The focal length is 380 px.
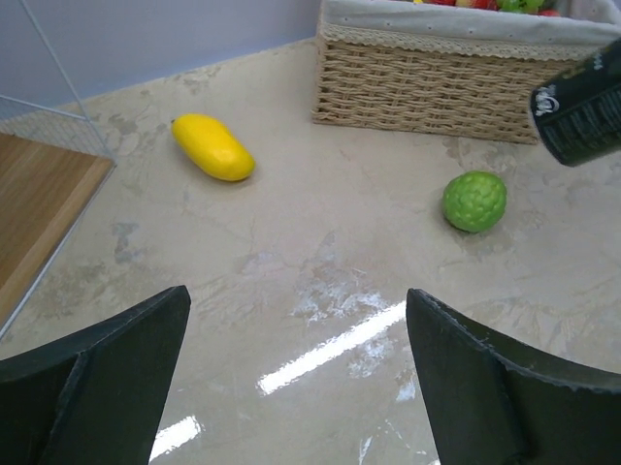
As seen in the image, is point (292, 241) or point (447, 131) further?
point (447, 131)

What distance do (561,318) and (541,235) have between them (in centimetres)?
11.1

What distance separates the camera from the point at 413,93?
0.507 m

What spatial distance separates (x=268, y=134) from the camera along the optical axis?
540mm

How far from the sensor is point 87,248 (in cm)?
43.1

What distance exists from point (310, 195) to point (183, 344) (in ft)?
0.768

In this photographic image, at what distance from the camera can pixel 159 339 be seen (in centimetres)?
12.0

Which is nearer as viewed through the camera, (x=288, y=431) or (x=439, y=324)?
(x=439, y=324)

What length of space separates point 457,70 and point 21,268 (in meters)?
0.555

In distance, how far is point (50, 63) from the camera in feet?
1.658

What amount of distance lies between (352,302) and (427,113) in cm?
29.5

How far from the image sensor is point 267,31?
24.65 inches

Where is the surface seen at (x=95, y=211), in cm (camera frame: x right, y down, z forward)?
(-26.9, -2.9, 45.6)

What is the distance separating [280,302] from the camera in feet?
1.371

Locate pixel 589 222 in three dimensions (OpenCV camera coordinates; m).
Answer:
(0.371, -0.018, 0.509)

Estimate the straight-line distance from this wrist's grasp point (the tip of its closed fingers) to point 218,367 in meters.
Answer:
0.270

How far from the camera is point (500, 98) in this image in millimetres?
507

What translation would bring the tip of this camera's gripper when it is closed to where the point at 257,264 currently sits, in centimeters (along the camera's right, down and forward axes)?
(-6.0, 1.0, 29.0)

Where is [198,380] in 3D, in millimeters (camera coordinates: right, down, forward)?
(-117, 143, 371)

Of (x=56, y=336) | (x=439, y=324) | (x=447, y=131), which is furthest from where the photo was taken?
(x=447, y=131)

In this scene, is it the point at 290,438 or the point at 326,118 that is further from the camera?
the point at 326,118

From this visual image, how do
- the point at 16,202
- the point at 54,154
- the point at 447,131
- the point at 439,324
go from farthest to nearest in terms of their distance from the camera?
the point at 447,131 > the point at 54,154 > the point at 16,202 > the point at 439,324

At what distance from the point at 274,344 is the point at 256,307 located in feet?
0.147

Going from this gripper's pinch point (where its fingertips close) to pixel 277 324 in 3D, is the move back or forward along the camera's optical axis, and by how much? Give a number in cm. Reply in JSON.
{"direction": "forward", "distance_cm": 25.7}

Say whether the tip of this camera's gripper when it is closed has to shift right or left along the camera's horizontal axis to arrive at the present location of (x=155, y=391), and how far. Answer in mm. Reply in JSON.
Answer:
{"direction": "left", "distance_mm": 42}

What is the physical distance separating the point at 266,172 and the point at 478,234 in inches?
11.35

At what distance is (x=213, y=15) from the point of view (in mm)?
566
